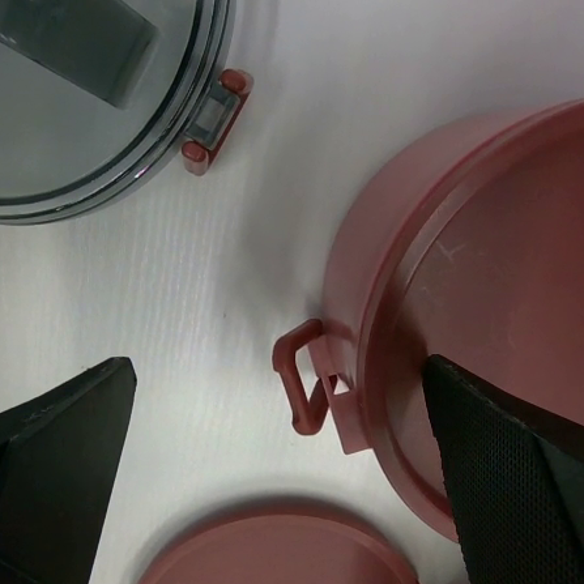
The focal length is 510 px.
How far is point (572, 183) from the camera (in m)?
0.134
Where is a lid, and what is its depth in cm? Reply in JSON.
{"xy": [303, 558], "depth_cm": 24.2}
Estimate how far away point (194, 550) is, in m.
0.230
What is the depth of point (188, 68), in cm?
14.4
